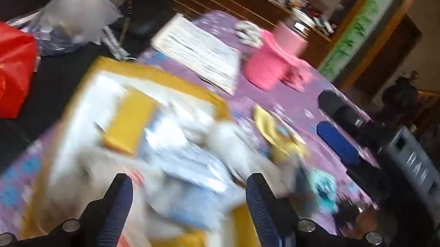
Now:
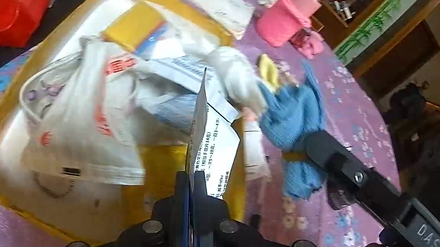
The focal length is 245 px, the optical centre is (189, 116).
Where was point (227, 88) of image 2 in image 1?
[230, 169]
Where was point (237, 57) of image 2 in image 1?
[236, 134]
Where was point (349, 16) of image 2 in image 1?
[331, 30]
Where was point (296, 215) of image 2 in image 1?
out of view
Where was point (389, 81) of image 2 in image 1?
[378, 79]
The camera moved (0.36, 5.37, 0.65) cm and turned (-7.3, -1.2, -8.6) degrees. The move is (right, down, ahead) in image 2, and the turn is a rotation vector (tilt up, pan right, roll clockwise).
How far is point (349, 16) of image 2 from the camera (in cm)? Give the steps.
Match in image 1: (331, 30)
Lens distortion: too large to triangulate
Depth by eye ~ 102.6 cm
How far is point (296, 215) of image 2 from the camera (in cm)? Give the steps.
Match in image 1: out of view, so can't triangulate
Depth by eye ~ 26.2 cm
